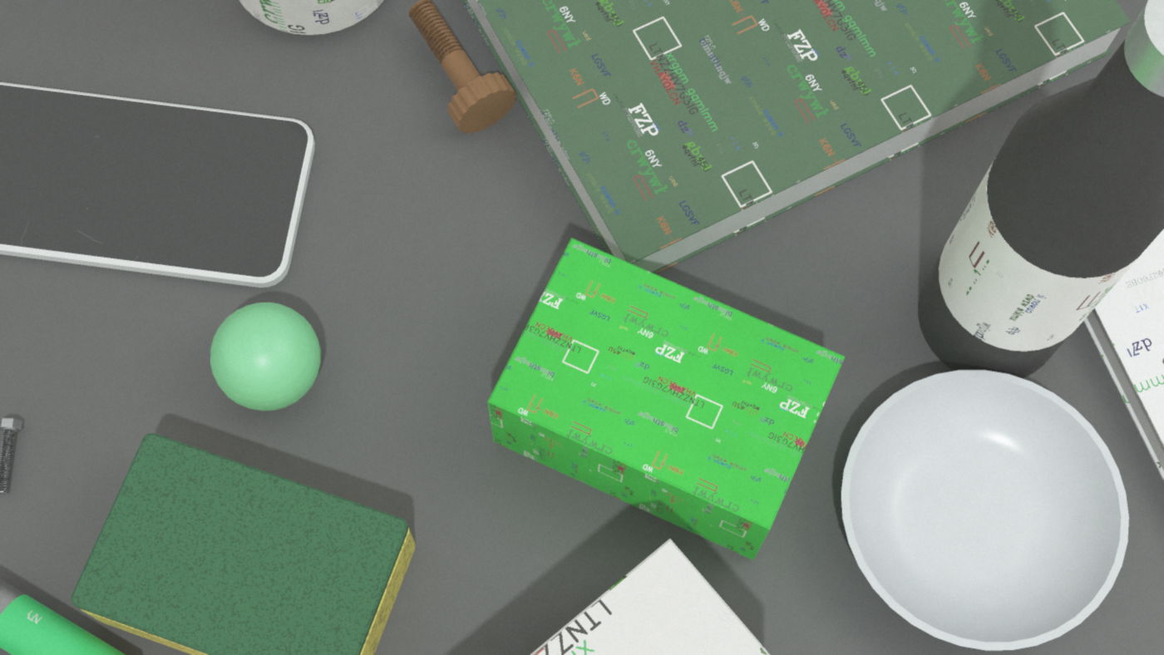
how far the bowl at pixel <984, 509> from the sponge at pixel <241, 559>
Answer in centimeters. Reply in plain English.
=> About 28.8 centimeters apart.
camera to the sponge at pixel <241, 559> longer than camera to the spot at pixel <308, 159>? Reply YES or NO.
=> NO.
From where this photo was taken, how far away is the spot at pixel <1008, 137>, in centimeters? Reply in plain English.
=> Somewhere near 53.3 centimeters.
